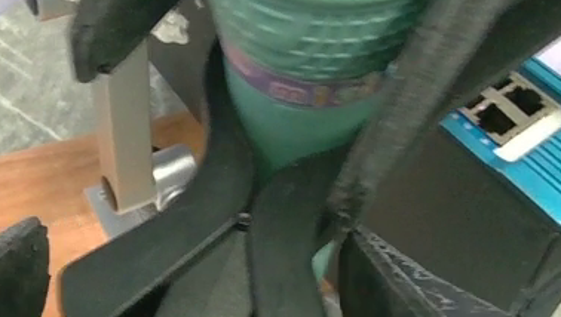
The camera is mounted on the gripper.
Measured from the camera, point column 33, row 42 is 0.65 m away.
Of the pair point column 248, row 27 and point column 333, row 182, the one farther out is point column 333, row 182.
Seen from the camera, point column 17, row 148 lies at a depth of 0.55 m.
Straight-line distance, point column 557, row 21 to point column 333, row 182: 0.06 m.
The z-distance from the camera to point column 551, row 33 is 0.13 m.
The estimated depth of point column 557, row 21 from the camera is 0.13 m.
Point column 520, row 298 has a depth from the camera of 0.24 m.
